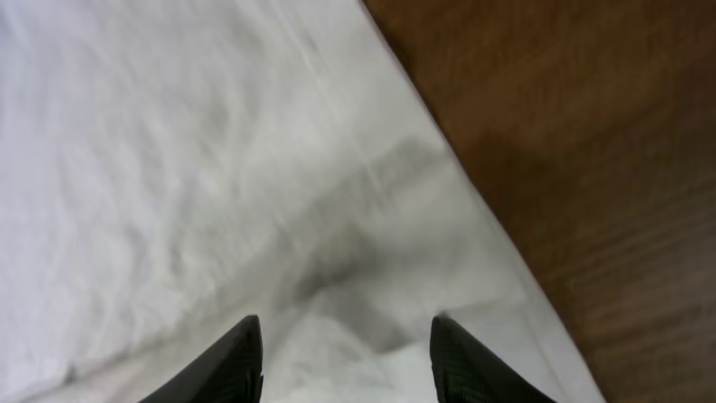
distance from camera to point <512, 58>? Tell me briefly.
Close to 0.103 m.
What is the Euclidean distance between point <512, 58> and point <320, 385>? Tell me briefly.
I get 0.126 m.
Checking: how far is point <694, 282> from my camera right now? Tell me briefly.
Roughly 0.096 m from the viewpoint.
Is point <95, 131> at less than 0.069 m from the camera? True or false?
False
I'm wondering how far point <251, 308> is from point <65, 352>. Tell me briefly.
~0.110 m
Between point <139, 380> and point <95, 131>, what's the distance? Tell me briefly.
About 0.110 m apart.
